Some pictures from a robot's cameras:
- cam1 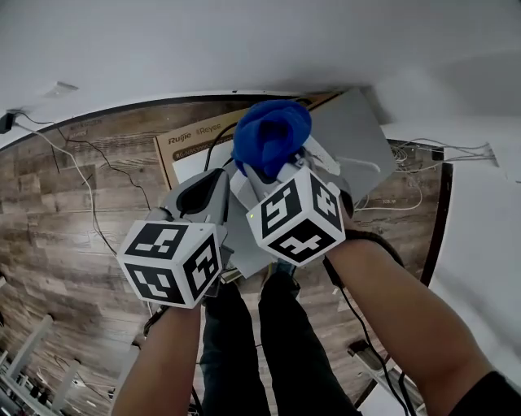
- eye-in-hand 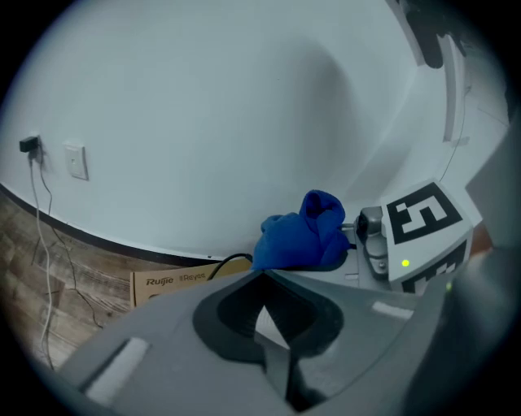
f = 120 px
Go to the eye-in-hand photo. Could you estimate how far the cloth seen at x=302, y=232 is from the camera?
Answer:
about 128mm
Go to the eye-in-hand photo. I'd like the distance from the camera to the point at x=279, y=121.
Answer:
about 240mm
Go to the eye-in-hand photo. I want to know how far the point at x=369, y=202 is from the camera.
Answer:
about 367mm
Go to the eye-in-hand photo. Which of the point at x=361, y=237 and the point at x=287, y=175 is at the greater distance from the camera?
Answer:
the point at x=287, y=175
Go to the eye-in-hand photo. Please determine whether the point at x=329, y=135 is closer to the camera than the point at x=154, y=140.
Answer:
no
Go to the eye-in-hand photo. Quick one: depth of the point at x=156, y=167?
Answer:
about 220mm
